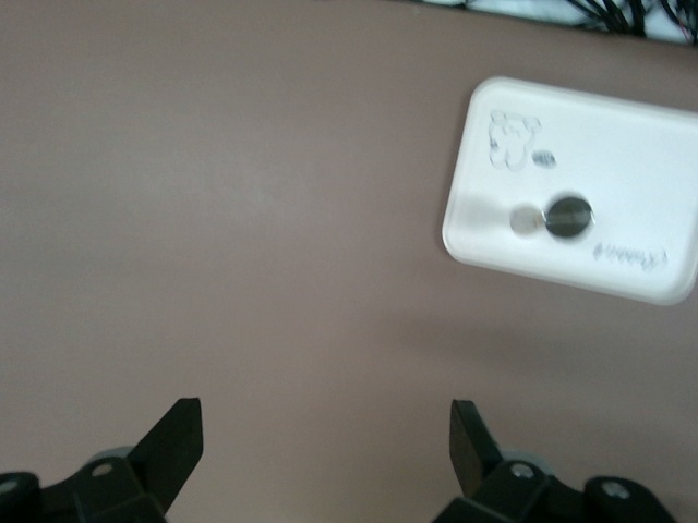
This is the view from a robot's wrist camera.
Input: Looking at this photo, what's the depth of point 365,291?
A. 4.1 inches
B. 7.1 inches
C. 12.3 inches
D. 21.4 inches
Output: D
Input: How far back from the lens is point 429,16?
A. 20.0 inches
B. 11.4 inches
Output: A
Input: Depth to point 609,213, please.
A. 4.4 inches
B. 12.2 inches
C. 20.3 inches
D. 7.3 inches
Output: C
Input: how far point 429,16 from point 200,396
A. 7.7 inches
B. 38.1 inches
C. 13.1 inches
D. 22.4 inches
Output: D
Input: I'd like the distance from the camera to point 25,450.
A. 23.3 inches
B. 15.0 inches
C. 36.1 inches
Output: A
